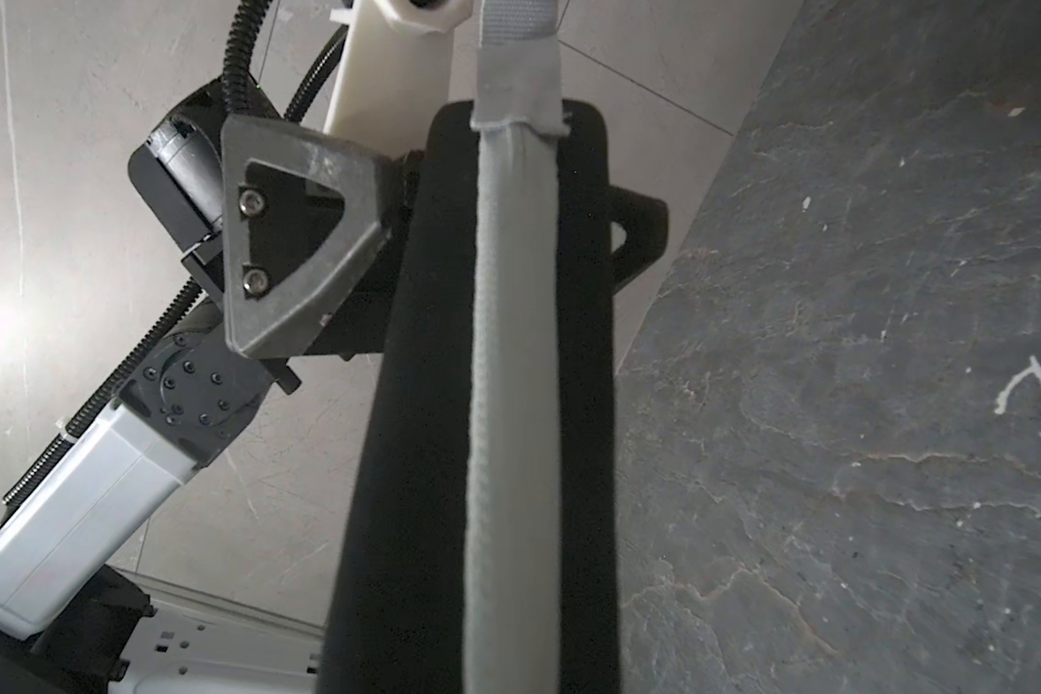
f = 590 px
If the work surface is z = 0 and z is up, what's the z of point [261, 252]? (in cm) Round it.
About 30cm
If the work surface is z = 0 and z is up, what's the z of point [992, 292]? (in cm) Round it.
About 0cm
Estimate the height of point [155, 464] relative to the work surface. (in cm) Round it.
About 34cm
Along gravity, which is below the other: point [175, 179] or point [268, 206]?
Point [268, 206]
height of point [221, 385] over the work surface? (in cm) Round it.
About 32cm
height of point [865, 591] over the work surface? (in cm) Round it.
About 0cm
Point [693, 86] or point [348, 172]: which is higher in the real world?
Point [348, 172]
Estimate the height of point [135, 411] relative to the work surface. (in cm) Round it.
About 35cm
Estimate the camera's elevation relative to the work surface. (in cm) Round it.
About 26cm
